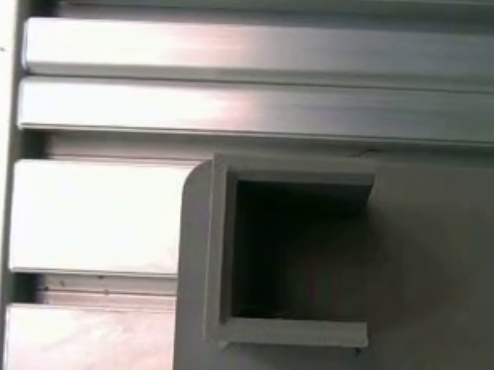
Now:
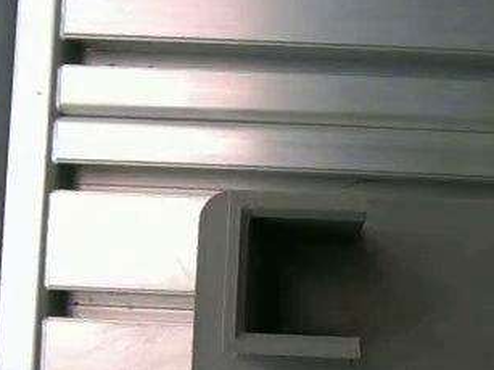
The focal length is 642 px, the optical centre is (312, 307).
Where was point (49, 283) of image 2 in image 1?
[13, 265]
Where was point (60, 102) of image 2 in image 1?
[26, 59]
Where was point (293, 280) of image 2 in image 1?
[290, 261]
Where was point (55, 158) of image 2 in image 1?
[21, 123]
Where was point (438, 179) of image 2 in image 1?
[455, 147]
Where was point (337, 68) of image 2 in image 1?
[339, 22]
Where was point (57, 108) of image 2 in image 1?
[23, 67]
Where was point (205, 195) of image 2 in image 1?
[189, 164]
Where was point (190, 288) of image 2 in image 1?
[173, 270]
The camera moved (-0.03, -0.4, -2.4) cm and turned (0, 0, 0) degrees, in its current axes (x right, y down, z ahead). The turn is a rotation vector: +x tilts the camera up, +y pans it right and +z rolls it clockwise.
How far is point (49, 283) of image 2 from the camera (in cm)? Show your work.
In image 1: (13, 265)
Lens distortion: small
Corrected for the turn = (13, 265) rotated by (0, 0, 0) degrees = (13, 265)
Parallax in x = 13 - 49 = -36 px
Pixels from centre = 13 - 312 = -299 px
Depth = (focal length * move right - pixels from centre * move ahead) / parallax = (642 * (-0.03) - (-299) * (-2.4)) / (-36) = (-19.26 - 717.6) / (-36) = -736.86 / (-36) = 20.5 cm
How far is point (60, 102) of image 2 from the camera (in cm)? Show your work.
In image 1: (26, 59)
Lens distortion: small
Corrected for the turn = (26, 59) rotated by (0, 0, 0) degrees = (26, 59)
Parallax in y = 59 - 102 = -43 px
Pixels from centre = 59 - 307 = -248 px
Depth = (focal length * move down - pixels from centre * move ahead) / parallax = (642 * (-0.4) - (-248) * (-2.4)) / (-43) = (-256.8 - 595.2) / (-43) = -852 / (-43) = 19.8 cm
